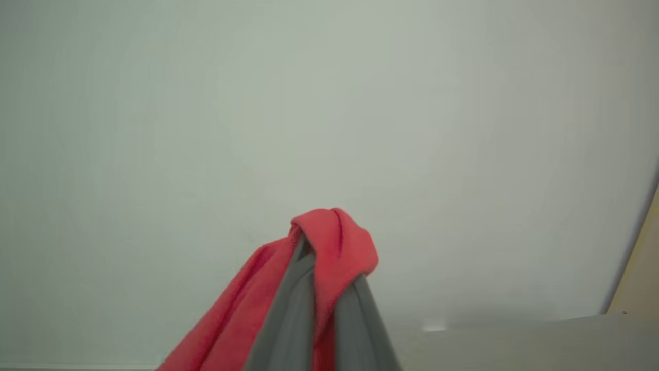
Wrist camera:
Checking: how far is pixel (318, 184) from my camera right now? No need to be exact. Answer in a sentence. That's 23 in.
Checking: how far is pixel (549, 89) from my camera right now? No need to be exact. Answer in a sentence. That's 24 in.
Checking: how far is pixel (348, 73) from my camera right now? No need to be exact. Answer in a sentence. That's 21 in.
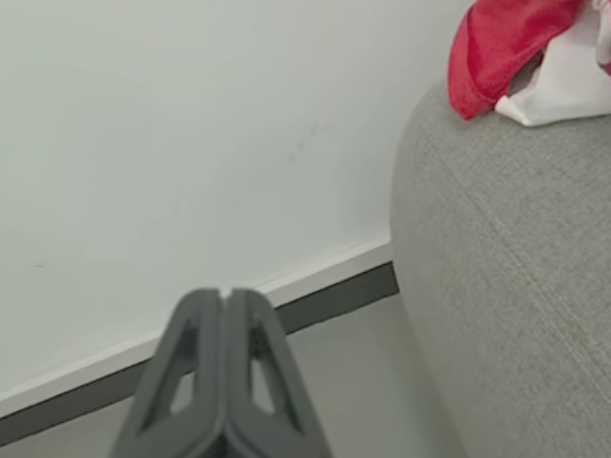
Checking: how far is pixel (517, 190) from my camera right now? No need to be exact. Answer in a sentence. That's 14 in.
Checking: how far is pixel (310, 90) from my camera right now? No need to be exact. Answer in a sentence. That's 28 in.
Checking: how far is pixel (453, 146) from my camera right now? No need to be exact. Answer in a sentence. That's 16 in.
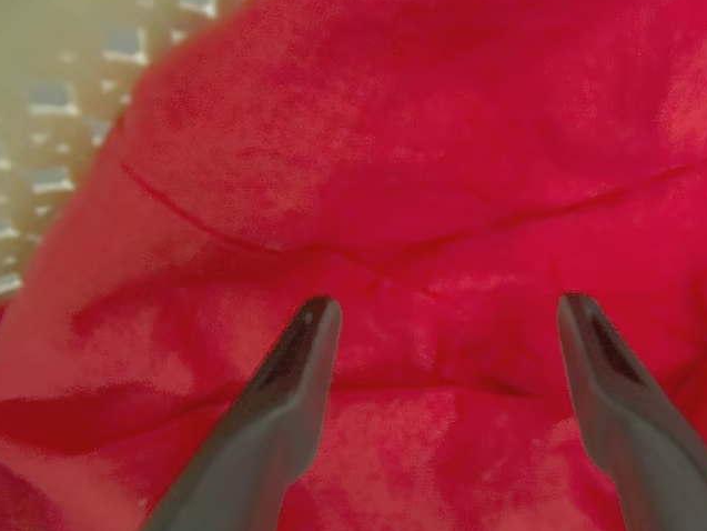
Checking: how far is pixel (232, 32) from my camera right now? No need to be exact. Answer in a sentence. That's 4 in.
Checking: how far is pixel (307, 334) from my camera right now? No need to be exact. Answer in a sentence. That's 4 in.
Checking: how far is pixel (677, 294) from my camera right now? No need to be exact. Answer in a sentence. That's 5 in.
